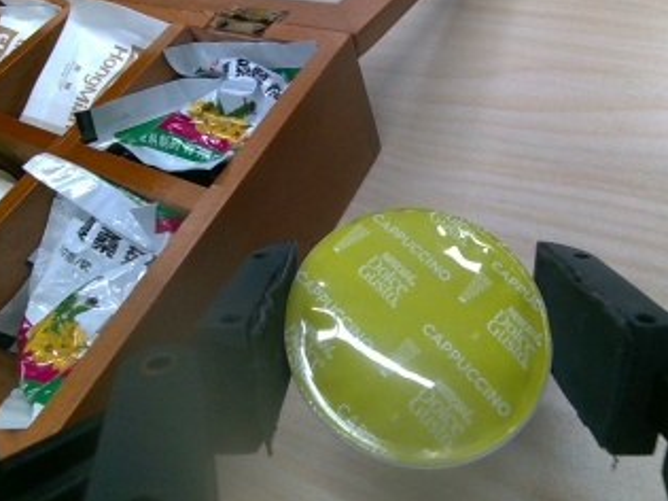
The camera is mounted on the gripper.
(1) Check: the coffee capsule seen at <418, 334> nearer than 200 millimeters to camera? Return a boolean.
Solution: true
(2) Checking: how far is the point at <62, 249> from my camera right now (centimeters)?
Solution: approximately 13.7 centimeters
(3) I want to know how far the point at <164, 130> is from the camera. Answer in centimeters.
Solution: approximately 14.2 centimeters
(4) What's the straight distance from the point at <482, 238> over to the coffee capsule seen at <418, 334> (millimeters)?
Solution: approximately 24 millimeters
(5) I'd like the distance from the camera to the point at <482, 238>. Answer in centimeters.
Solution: approximately 8.9 centimeters
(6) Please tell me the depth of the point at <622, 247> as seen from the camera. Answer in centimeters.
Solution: approximately 13.4 centimeters
